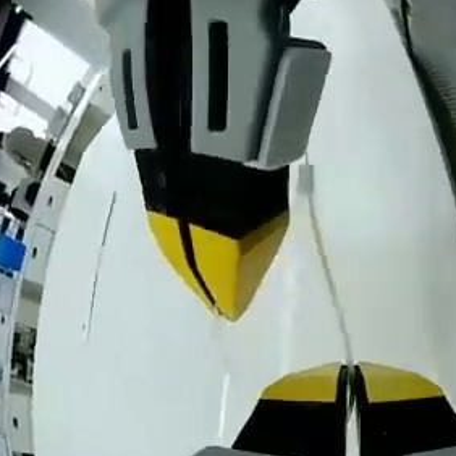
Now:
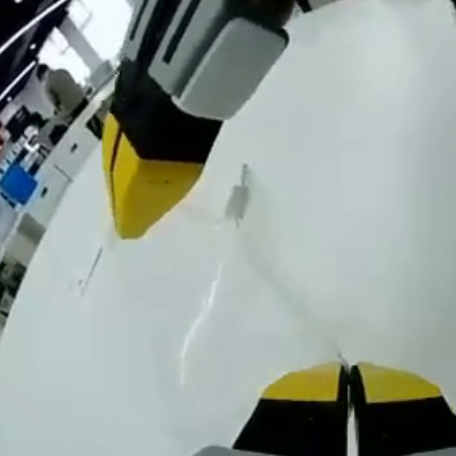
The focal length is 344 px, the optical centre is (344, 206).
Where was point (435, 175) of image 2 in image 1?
[377, 127]
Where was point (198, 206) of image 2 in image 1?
hidden
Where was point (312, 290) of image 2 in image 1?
[285, 272]
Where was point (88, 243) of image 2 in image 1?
[82, 288]
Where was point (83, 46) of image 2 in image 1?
[32, 100]
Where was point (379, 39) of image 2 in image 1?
[302, 10]
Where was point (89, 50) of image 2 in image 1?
[40, 102]
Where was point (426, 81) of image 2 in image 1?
[353, 38]
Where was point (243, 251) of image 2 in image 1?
hidden
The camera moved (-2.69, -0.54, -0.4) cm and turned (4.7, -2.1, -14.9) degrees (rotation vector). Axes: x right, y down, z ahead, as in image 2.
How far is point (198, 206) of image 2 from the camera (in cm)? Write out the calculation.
Same point in image 1: hidden, so can't triangulate
Estimated depth ≈ 41.3 cm
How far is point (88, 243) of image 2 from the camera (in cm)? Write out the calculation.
Same point in image 1: (82, 288)
Lens distortion: too large to triangulate
Estimated depth ≈ 52.9 cm
